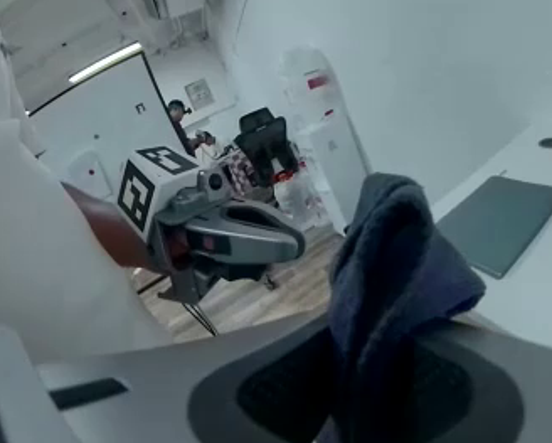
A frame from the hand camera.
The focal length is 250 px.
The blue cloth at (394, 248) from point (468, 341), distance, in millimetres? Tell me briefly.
The actual distance between the blue cloth at (394, 248) and point (468, 341) is close to 40 millimeters.
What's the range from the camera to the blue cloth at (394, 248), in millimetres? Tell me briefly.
Seen from the camera, the blue cloth at (394, 248) lies at a depth of 83 millimeters.
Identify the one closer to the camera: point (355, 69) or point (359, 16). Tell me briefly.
Of point (355, 69) and point (359, 16), the camera is closer to point (359, 16).
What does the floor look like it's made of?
Wood or wood-look planks
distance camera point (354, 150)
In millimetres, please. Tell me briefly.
Point (354, 150) lies at roughly 1459 millimeters from the camera.
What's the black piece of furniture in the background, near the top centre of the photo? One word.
Chair
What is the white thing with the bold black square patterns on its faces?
It's a block of fiducial markers mounted on a gripper device.
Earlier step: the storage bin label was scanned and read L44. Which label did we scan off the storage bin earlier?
The storage bin label read L44.
